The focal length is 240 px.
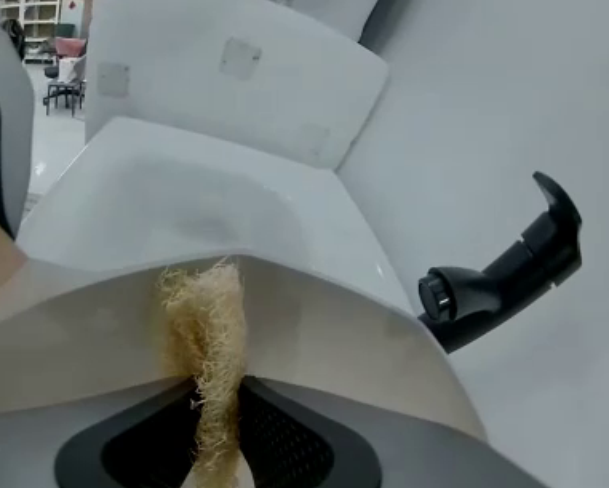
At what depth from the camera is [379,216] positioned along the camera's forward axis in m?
0.403

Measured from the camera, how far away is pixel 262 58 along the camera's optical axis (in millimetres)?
338

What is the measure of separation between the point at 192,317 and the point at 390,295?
252 mm

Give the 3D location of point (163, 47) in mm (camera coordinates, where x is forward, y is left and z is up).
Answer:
(274, 190, 314)

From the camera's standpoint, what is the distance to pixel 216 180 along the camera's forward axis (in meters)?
0.304

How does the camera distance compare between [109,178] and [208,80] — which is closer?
[109,178]

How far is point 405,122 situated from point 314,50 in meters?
0.184

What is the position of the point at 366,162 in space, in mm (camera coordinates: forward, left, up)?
(448, -117, 147)

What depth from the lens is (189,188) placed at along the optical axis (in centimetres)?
27.1

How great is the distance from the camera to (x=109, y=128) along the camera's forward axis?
0.821ft

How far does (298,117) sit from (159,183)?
0.282 metres

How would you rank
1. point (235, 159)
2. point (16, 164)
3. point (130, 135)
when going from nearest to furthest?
point (16, 164) → point (130, 135) → point (235, 159)

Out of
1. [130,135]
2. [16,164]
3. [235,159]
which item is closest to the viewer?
[16,164]

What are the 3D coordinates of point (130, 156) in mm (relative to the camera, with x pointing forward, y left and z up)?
(240, 209, 117)

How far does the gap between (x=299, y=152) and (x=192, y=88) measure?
226mm

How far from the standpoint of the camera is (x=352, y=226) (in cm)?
36.7

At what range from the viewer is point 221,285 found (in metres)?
0.099

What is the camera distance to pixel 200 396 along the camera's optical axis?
0.253 ft

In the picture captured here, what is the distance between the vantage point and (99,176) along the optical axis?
0.634ft

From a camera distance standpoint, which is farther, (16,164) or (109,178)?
(109,178)

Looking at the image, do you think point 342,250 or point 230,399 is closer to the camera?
point 230,399

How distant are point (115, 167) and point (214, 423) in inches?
11.06

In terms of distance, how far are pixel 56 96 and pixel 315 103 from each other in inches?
140.57
